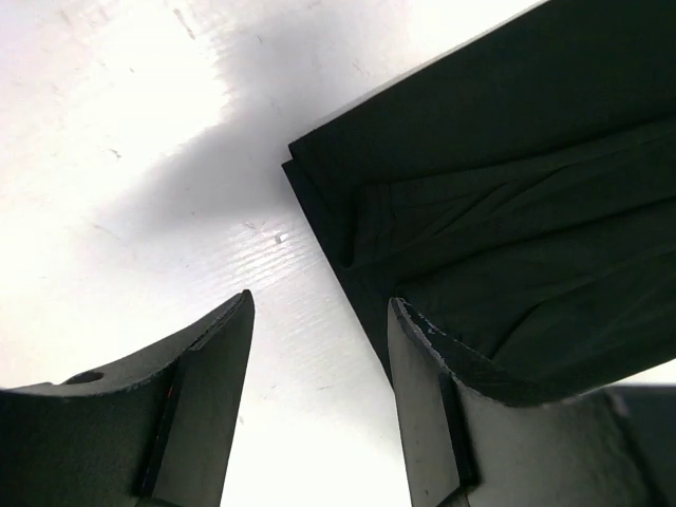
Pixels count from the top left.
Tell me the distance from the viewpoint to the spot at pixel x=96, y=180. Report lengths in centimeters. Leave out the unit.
18.1
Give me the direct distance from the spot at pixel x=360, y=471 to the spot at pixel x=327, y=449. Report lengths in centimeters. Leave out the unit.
3.4
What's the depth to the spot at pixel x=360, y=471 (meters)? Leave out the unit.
0.285
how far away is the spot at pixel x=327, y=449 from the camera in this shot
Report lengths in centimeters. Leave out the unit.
27.1
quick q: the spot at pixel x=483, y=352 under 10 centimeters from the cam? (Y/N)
N
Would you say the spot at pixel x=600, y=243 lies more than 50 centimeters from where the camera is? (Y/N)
N
